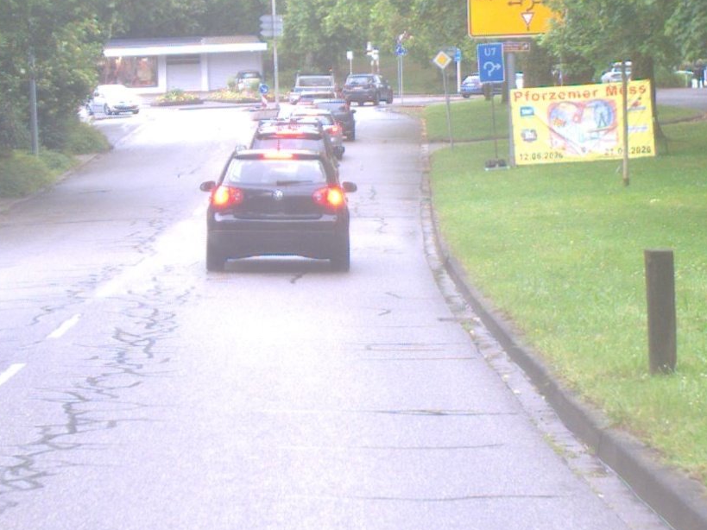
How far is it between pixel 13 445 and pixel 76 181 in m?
59.2

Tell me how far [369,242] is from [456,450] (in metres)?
19.9

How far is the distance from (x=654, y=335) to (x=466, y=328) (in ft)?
15.5

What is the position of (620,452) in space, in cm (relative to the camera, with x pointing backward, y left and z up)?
(-1525, -137, -96)

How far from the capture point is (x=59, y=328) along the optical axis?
81.7 feet

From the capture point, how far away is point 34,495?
13124mm

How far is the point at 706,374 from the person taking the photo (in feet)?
55.7

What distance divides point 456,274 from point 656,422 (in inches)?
742

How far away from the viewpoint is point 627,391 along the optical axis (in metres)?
16.3

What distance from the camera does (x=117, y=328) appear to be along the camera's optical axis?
2465cm

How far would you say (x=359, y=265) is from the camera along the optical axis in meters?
35.5

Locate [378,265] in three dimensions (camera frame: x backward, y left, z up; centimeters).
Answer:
(-3559, -30, -1)

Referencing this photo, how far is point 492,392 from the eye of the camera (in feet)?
60.4

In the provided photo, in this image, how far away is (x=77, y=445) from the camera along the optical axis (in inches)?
620

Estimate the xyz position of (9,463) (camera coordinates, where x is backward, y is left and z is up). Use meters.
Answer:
(-14.63, 1.71, -0.98)

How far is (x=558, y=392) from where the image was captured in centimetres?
1847
